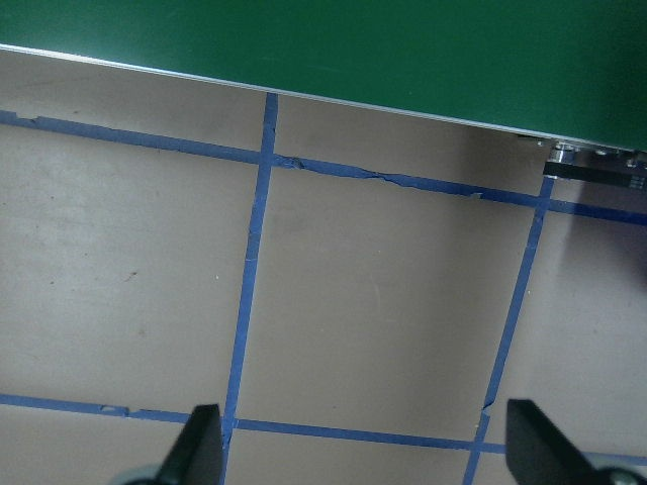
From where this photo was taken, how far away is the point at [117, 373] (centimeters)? Depth: 41.2 centimeters.
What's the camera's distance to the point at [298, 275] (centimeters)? Maybe 40.4 centimeters.
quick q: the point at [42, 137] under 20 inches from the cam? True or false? True
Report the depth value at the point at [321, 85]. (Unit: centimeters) 29.9 centimeters from the camera.
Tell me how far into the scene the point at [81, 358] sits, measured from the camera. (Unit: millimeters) The point at [81, 358] sits about 407 millimeters away.
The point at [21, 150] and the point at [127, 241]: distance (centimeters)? Just about 10.5 centimeters.
